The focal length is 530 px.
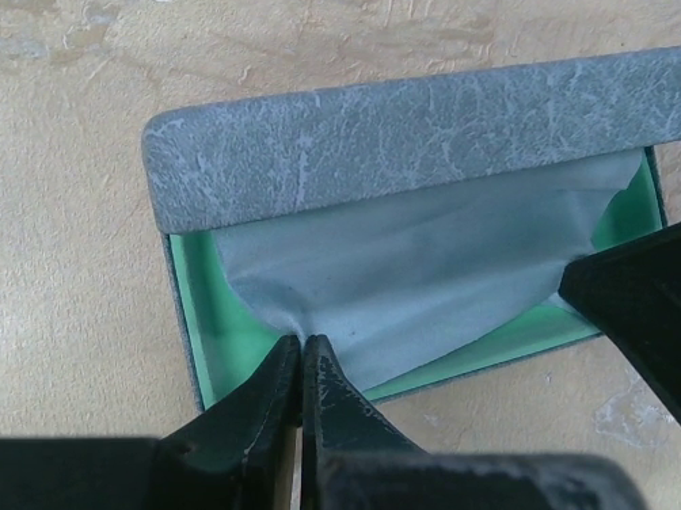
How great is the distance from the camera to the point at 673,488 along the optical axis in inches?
7.82

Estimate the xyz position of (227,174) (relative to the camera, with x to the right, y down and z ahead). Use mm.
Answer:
(-15, -11, 71)

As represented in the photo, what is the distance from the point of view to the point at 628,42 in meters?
0.198

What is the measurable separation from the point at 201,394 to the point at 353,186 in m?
0.093

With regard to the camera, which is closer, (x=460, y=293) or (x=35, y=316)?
(x=35, y=316)

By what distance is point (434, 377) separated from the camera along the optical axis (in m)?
0.159

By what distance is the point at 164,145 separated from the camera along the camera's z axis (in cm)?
7.1

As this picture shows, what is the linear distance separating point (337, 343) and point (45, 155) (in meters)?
0.095

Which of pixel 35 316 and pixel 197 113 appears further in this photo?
pixel 35 316

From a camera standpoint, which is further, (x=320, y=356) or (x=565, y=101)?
(x=320, y=356)

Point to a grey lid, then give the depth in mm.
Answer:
(407, 137), 79 mm

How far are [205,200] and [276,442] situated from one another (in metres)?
0.037

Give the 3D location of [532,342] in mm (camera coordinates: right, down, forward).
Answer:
(60, 27, 166)

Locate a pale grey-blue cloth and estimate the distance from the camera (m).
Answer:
[421, 274], 0.156 m

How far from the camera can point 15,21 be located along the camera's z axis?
13.9 centimetres

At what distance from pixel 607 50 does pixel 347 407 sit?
0.173 metres

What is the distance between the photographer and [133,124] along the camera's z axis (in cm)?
14.6

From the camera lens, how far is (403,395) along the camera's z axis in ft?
0.536

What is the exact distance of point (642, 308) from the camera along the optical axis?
0.146 meters
